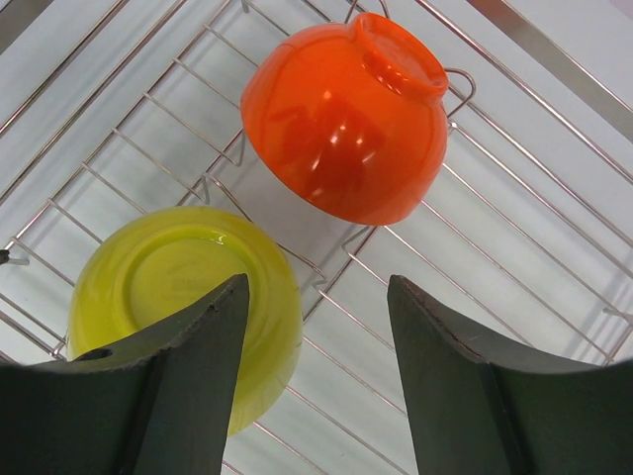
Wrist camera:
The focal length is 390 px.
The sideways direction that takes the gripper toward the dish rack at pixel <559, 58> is right.
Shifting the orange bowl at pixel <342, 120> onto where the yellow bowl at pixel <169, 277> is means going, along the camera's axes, 7.2cm to the left, 6.6cm down and 0.4cm back.
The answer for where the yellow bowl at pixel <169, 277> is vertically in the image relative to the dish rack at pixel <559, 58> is down.
